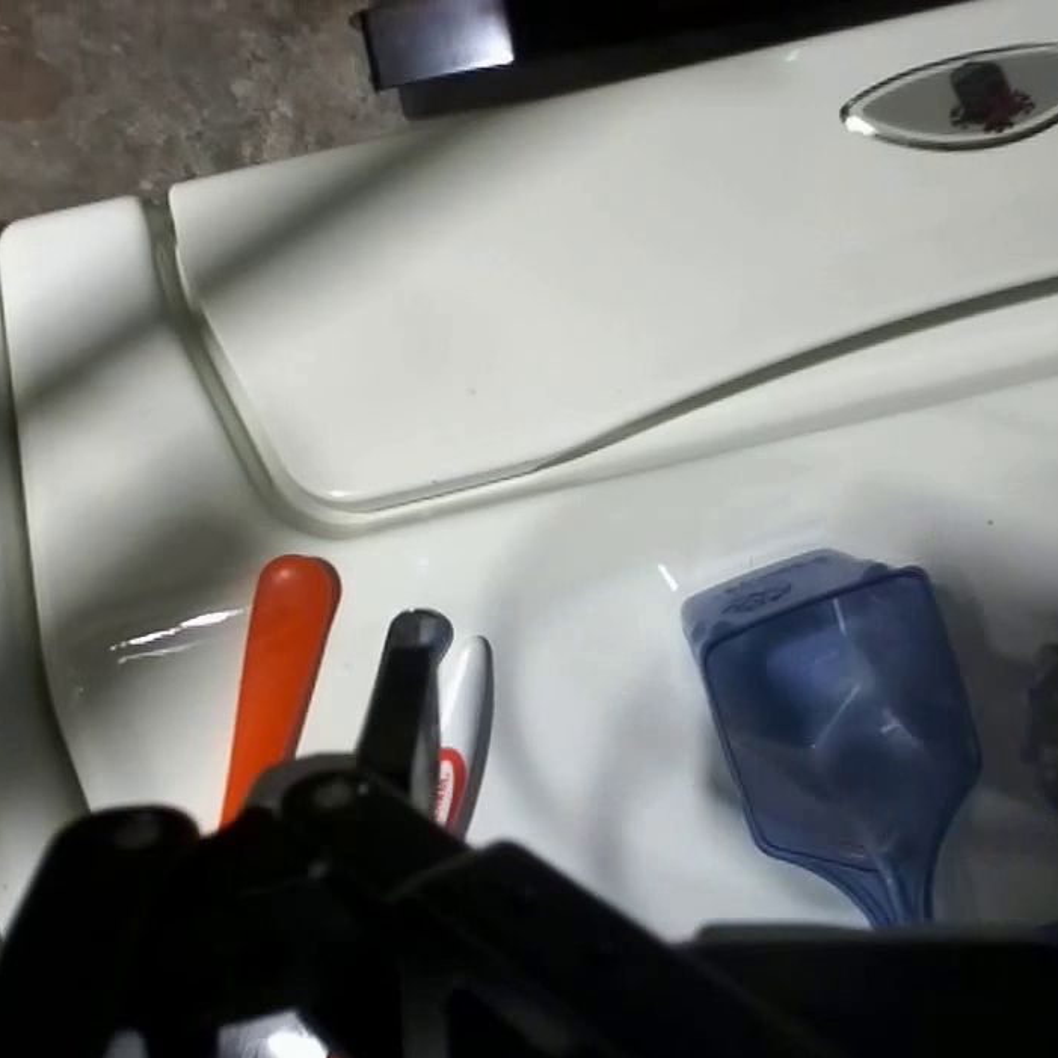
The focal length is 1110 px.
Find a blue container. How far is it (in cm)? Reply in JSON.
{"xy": [817, 636], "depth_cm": 35.8}
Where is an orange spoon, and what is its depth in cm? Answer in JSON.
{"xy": [293, 608], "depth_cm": 34.3}
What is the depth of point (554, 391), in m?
0.364
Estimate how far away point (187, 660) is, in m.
0.354
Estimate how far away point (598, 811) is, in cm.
37.2
